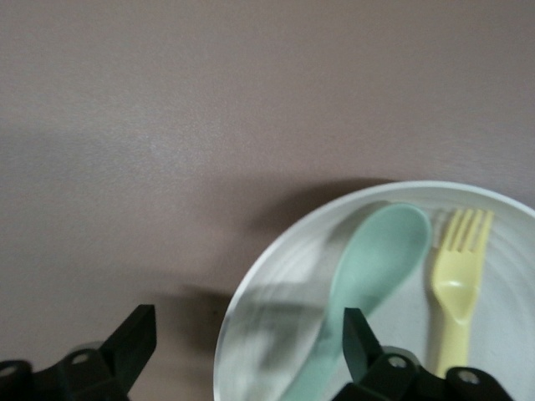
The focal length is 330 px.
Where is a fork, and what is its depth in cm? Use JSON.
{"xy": [456, 279], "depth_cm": 17.1}
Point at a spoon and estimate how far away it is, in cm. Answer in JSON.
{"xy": [389, 246], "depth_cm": 16.4}
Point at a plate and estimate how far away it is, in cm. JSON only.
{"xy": [272, 322], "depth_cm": 17.6}
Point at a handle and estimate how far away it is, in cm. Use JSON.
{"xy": [456, 333], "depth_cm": 17.2}
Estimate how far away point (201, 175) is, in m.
0.171
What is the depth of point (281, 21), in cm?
16.5
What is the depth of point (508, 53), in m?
0.167
